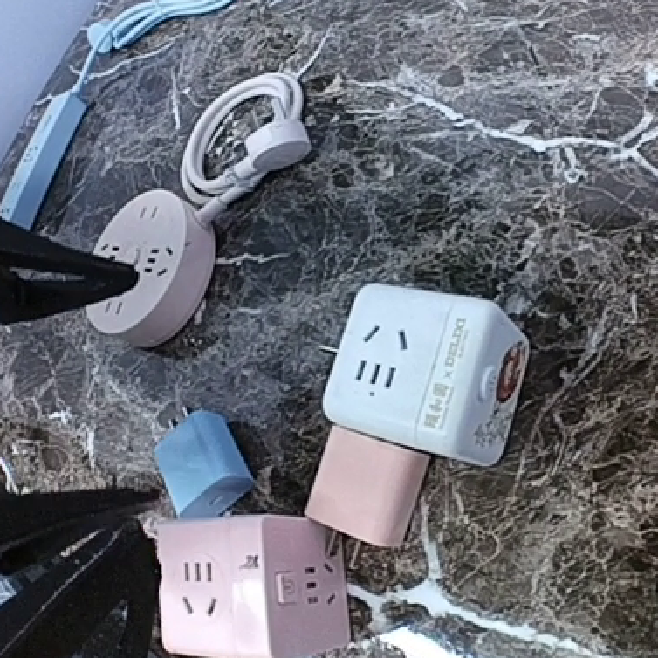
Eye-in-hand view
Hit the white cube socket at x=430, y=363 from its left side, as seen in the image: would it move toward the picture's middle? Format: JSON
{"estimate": "no"}

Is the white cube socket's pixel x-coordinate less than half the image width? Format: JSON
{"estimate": "no"}

